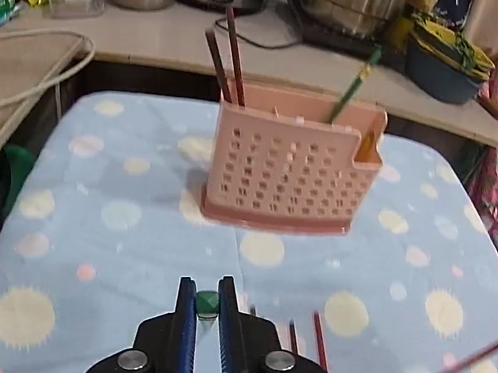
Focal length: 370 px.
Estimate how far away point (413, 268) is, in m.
0.409
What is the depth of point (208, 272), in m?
0.375
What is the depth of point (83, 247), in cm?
37.2
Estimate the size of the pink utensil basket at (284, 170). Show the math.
Real size ≈ 15.9 cm
Opposite edges: (284, 230), (306, 92)
Size in pixels = √((306 − 284)² + (230 − 92)²) = 140 px
